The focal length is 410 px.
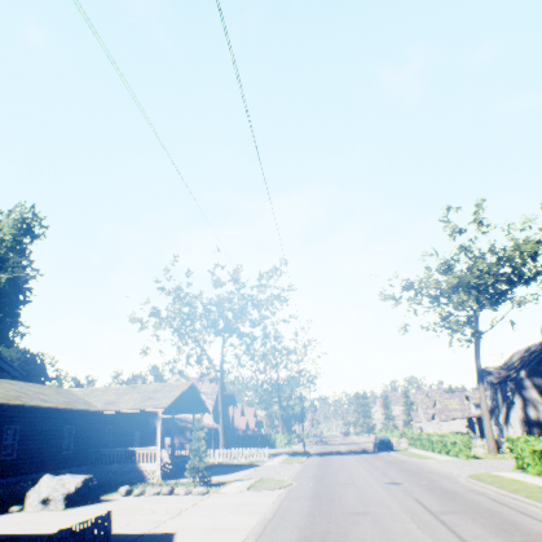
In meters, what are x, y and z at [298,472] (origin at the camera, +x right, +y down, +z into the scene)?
(1.73, 13.61, 26.84)

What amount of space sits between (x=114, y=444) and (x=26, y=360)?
142ft

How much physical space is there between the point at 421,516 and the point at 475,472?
12.5 m

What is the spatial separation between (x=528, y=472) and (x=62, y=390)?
30.9 m

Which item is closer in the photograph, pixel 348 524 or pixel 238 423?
pixel 348 524

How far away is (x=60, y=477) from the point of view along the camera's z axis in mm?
17370

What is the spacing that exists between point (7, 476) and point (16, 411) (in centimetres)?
307

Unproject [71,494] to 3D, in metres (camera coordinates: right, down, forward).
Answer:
(-8.53, 9.62, 16.50)

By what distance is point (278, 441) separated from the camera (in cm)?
6585

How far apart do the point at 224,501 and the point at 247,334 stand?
24.5 m

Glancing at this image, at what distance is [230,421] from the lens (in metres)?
65.1

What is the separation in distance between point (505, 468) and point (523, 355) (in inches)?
1158

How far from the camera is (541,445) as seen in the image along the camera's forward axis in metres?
20.1

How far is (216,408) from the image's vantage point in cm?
5977

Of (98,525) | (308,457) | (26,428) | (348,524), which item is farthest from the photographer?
(308,457)

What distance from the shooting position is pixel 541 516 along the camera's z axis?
12.5 m

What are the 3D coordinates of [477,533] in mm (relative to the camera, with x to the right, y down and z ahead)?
(5372, 6930, 10691)

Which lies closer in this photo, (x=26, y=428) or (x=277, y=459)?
(x=26, y=428)

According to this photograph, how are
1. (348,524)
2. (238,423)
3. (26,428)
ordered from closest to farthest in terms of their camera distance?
(348,524) < (26,428) < (238,423)

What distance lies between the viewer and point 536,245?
117ft

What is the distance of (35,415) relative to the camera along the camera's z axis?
21.4 m

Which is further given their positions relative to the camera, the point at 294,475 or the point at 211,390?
the point at 211,390

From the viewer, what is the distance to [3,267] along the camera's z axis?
132 feet
